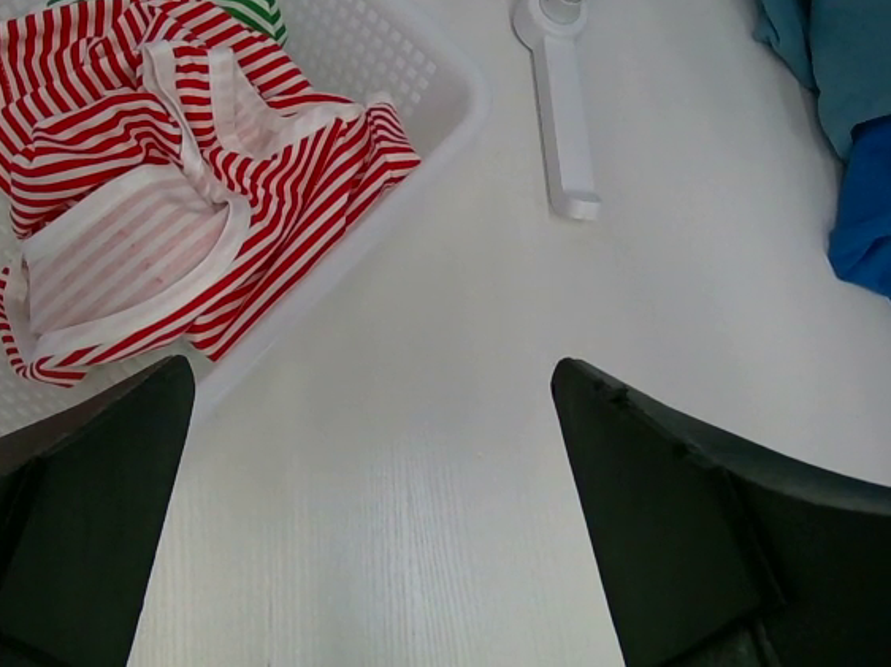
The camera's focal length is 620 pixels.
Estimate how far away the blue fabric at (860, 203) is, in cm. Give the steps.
True span: about 13.1 cm
Edges: (860, 129), (860, 284)
Span in pixels = 284 - 129 = 155 px
Distance = focal length * true span / span in pixels = 620 * 13.1 / 155 = 52.4 cm
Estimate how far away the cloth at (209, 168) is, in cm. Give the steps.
True span: about 22.0 cm
Edges: (11, 203), (405, 134)
Span in pixels = sqrt((405 - 11)^2 + (203 - 134)^2) = 400 px
Distance = focal length * true span / span in pixels = 620 * 22.0 / 400 = 34.1 cm
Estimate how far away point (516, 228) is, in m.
0.475
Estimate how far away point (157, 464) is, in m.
0.125
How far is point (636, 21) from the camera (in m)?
0.555
